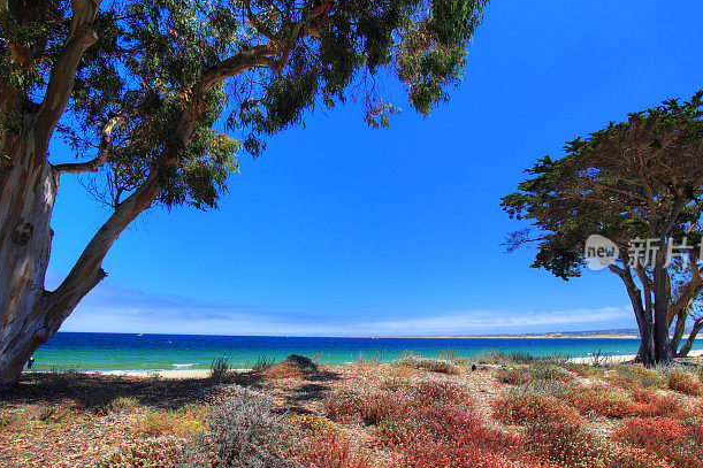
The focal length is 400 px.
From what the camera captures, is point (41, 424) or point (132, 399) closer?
point (41, 424)

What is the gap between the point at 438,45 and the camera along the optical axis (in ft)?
30.9

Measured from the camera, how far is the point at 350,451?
4.57 metres

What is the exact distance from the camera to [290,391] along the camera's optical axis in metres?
8.02

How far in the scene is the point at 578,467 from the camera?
4.07 metres

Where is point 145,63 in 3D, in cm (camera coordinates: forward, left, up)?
(1035, 498, 414)

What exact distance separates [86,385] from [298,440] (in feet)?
20.5

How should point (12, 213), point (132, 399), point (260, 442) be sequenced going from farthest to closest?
point (12, 213) → point (132, 399) → point (260, 442)

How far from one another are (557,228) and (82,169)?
17.6m

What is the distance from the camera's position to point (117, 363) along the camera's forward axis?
3097 cm

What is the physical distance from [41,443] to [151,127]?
735cm

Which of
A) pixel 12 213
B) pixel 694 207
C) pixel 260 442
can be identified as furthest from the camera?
pixel 694 207

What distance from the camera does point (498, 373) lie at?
34.2ft

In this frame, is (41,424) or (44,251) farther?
(44,251)

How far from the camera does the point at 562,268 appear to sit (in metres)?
18.8

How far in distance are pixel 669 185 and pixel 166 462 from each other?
59.3ft

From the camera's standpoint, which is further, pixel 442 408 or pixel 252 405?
pixel 442 408

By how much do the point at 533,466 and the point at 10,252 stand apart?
9379mm

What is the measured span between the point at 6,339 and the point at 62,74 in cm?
510

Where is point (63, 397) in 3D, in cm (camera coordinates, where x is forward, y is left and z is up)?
(716, 496, -286)

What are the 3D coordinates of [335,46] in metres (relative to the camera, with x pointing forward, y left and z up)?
(8.44, 0.28, 3.85)

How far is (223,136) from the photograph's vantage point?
40.5 ft

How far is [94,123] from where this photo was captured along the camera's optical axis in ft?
35.7
